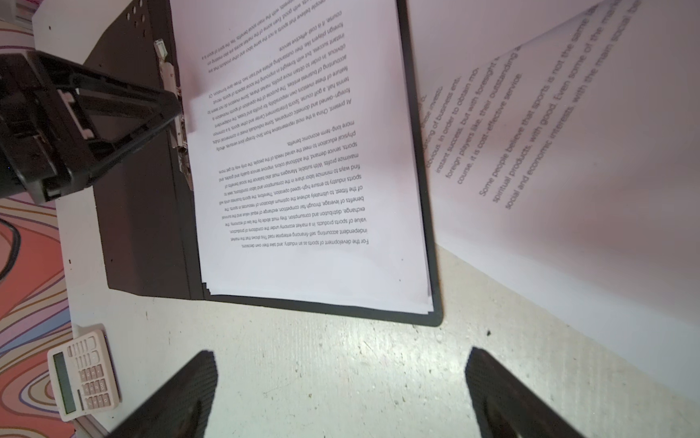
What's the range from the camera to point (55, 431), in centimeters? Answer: Depth: 53.9 centimeters.
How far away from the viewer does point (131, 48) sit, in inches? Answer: It's 11.6 inches away.
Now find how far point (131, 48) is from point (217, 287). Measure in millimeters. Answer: Approximately 277 millimeters.
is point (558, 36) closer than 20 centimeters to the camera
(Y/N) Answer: Y
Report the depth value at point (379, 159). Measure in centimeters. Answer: The camera is 16.9 centimeters from point (379, 159).
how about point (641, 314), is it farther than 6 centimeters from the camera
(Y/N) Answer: Y
